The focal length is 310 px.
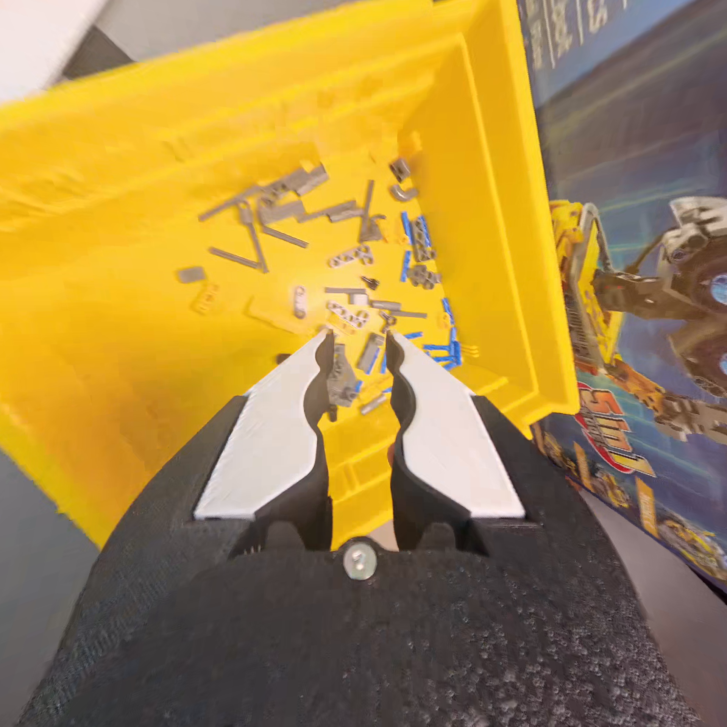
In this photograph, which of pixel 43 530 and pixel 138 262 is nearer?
pixel 138 262

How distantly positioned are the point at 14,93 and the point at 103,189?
90mm

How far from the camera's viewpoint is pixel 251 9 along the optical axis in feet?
0.592

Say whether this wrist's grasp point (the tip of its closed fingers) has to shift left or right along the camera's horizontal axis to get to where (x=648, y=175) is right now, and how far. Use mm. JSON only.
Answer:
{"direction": "right", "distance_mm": 102}

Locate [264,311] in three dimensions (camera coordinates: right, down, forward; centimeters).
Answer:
(-6.9, -3.6, 21.2)

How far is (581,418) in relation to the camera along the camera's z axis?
0.198m

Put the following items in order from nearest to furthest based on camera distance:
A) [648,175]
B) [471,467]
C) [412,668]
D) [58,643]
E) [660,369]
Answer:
[412,668], [471,467], [648,175], [660,369], [58,643]

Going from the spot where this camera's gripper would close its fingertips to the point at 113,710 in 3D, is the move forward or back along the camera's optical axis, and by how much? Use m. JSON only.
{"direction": "back", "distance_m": 0.115}

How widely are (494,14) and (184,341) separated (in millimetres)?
233

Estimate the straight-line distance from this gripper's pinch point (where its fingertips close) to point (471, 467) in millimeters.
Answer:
93

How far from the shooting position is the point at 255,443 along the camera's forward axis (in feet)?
0.256

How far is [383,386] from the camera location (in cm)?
25.2

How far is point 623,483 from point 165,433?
0.307 m

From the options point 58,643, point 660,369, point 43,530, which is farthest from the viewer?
point 58,643

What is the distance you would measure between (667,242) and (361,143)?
0.178m

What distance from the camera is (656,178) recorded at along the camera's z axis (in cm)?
10.7

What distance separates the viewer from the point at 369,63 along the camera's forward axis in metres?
0.134

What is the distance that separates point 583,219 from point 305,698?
0.180 m

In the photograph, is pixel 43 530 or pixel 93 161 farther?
pixel 43 530

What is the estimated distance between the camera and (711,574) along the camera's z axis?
160 millimetres

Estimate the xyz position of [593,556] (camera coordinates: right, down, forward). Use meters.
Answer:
(0.042, 0.035, 0.056)

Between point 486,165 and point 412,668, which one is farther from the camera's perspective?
point 486,165

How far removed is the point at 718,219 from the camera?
9.8cm

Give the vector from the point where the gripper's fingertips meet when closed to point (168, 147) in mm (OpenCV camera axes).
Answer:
(-84, -78, -22)

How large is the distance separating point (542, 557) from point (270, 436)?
0.064 metres

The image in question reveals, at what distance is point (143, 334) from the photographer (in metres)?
0.201

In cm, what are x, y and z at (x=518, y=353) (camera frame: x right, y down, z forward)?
(10.4, -0.7, 20.4)
